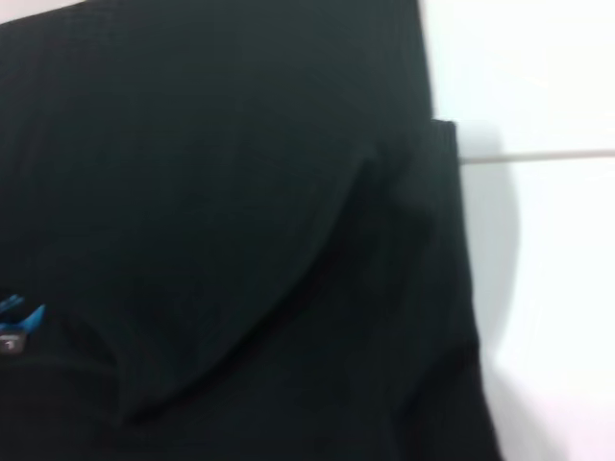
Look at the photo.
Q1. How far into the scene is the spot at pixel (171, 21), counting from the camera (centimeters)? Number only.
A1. 44.3

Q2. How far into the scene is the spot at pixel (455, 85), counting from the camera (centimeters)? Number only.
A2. 33.7

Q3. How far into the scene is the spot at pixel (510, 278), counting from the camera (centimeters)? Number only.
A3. 26.4

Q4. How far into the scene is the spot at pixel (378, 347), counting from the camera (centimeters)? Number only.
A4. 25.8

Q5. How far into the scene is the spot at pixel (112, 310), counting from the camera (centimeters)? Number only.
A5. 30.5

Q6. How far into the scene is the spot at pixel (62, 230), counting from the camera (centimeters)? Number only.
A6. 34.7

